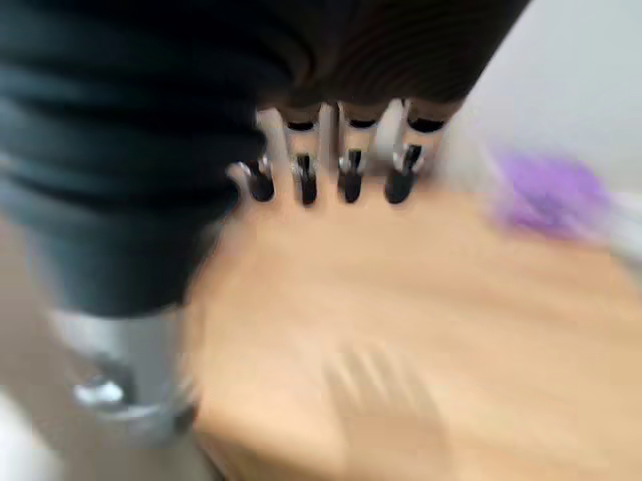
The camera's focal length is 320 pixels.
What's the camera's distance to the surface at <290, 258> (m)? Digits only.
0.501
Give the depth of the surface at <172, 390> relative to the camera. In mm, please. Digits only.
124
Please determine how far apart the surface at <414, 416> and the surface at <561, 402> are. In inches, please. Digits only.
6.4
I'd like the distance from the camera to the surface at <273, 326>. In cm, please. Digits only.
41.1
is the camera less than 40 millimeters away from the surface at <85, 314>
no
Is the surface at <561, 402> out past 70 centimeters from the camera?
no
